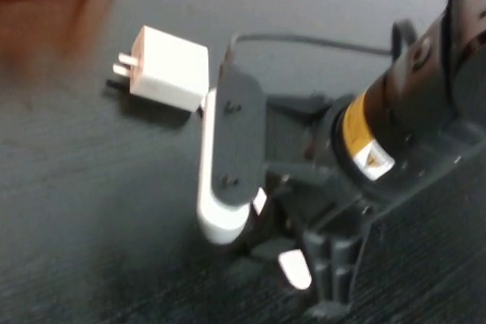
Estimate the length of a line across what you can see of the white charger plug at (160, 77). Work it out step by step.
Actual span ≈ 5.1 cm
Edge pixels: (152, 100), (175, 35)
Apparent span = sqrt((175 - 152)^2 + (100 - 35)^2) = 69 px
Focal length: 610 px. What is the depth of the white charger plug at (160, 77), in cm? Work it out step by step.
Distance = focal length * actual span / apparent span = 610 * 5.1 / 69 = 45.1 cm
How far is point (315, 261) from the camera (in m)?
0.349
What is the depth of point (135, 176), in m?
0.431
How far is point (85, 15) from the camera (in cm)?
47.7
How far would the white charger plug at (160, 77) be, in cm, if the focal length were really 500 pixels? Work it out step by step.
Distance = focal length * actual span / apparent span = 500 * 5.1 / 69 = 37.0 cm
